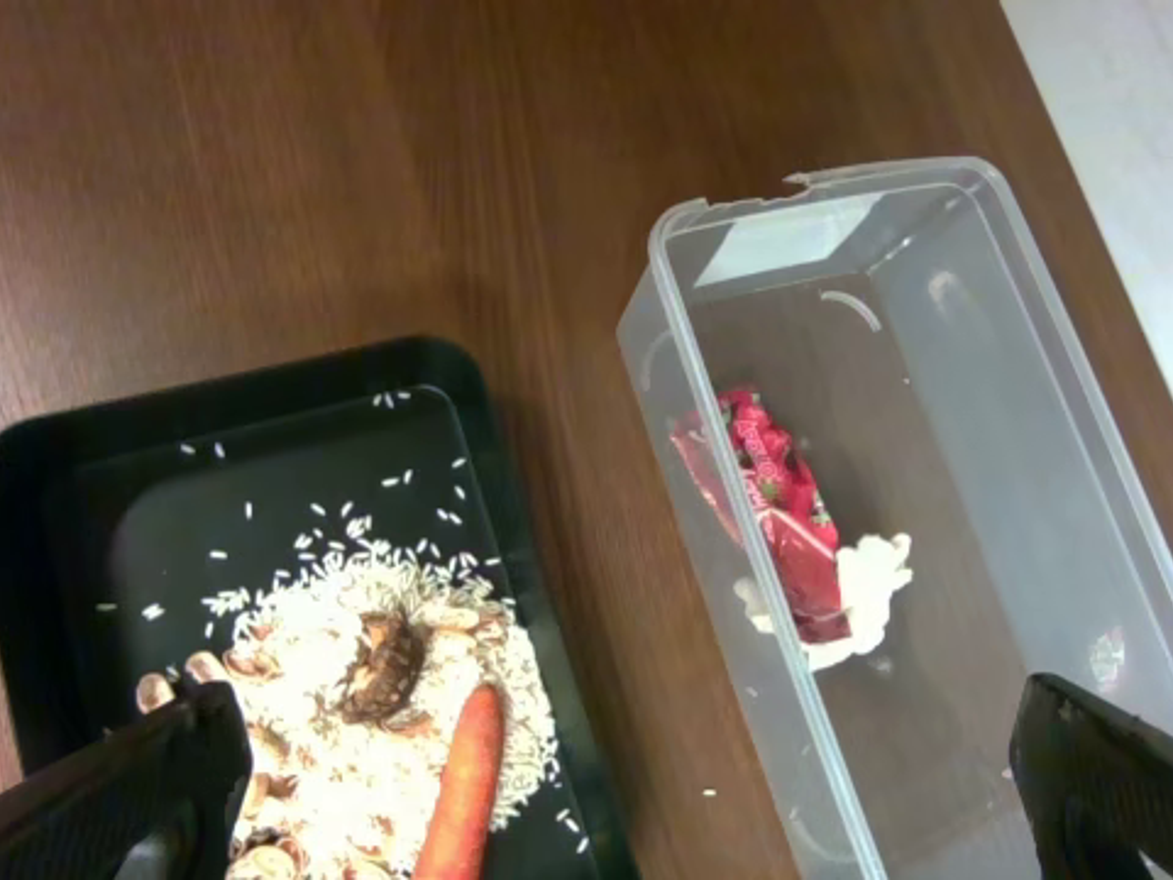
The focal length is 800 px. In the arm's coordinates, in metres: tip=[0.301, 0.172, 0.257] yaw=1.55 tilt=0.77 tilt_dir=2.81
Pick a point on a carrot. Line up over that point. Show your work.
Carrot: at (465, 783)
Spot straight below the gripper: (457, 675)
Offset right in the picture: about 0.005 m
Offset up in the picture: about -0.041 m
Picture right, in the arm's axes = (cos(yaw), sin(yaw)) = (cos(1.55), sin(1.55)) = (0.021, 1.000)
Picture up, in the arm's axes = (-sin(yaw), cos(yaw)) = (-1.000, 0.021)
Move = offset right * picture right + offset up * picture up = 0.005 * (0.021, 1.000) + (-0.041) * (-1.000, 0.021) = (0.041, 0.004) m
New position = tip + move = (0.301, 0.172) + (0.041, 0.004) = (0.342, 0.176) m
Distance to move = sqrt(0.041^2 + 0.004^2) = 0.041 m
Lined up to begin with (within 0.02 m)? 0.041 >= 0.02, so no
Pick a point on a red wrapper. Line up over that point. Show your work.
Red wrapper: at (766, 477)
Spot straight below the gripper: (457, 675)
Offset right in the picture: about 0.144 m
Offset up in the picture: about 0.096 m
Picture right, in the arm's axes = (cos(yaw), sin(yaw)) = (cos(1.55), sin(1.55)) = (0.021, 1.000)
Picture up, in the arm's axes = (-sin(yaw), cos(yaw)) = (-1.000, 0.021)
Move = offset right * picture right + offset up * picture up = 0.144 * (0.021, 1.000) + 0.096 * (-1.000, 0.021) = (-0.093, 0.146) m
New position = tip + move = (0.301, 0.172) + (-0.093, 0.146) = (0.208, 0.318) m
Distance to move = sqrt((-0.093)^2 + 0.146^2) = 0.173 m
Lined up to begin with (within 0.02 m)? 0.173 >= 0.02, so no
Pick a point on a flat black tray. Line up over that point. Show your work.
Flat black tray: at (74, 465)
Spot straight below the gripper: (457, 675)
Offset right in the picture: about -0.158 m
Offset up in the picture: about 0.080 m
Picture right, in the arm's axes = (cos(yaw), sin(yaw)) = (cos(1.55), sin(1.55)) = (0.021, 1.000)
Picture up, in the arm's axes = (-sin(yaw), cos(yaw)) = (-1.000, 0.021)
Move = offset right * picture right + offset up * picture up = -0.158 * (0.021, 1.000) + 0.080 * (-1.000, 0.021) = (-0.083, -0.156) m
New position = tip + move = (0.301, 0.172) + (-0.083, -0.156) = (0.218, 0.016) m
Distance to move = sqrt((-0.083)^2 + (-0.156)^2) = 0.177 m
Lined up to begin with (within 0.02 m)? 0.177 >= 0.02, so no
